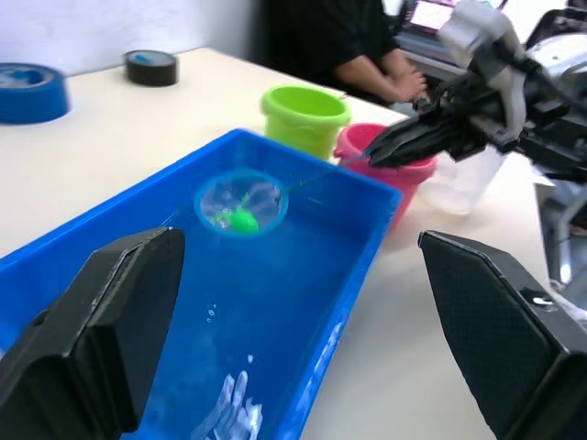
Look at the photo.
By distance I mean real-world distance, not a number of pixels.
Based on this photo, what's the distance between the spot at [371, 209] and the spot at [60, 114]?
approx. 44.9 centimeters
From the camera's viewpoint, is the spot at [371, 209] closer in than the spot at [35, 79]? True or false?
true
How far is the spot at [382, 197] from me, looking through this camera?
approx. 30.9 centimeters
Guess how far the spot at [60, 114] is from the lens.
approx. 49.5 centimeters
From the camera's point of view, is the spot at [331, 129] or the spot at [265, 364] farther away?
the spot at [331, 129]
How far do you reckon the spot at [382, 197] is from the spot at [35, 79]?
approx. 51.5 centimeters
